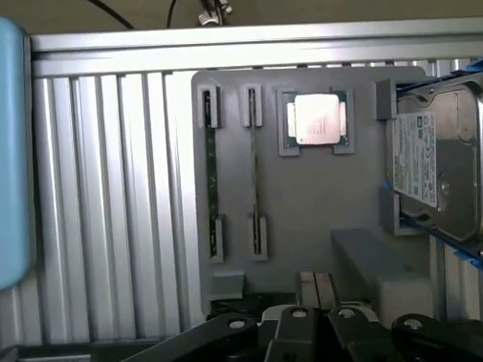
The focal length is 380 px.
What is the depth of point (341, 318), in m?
0.105
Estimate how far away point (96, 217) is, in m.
0.329
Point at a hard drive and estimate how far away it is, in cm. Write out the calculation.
Location: (456, 178)
Endpoints: (453, 75), (460, 249)
Size in pixels = √((460 − 453)² + (249 − 75)²) = 174 px
Real size ≈ 10.2 cm
Depth = focal length × real size / size in pixels = 380 × 10.2 / 174 = 22.3 cm
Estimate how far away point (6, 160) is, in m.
0.286
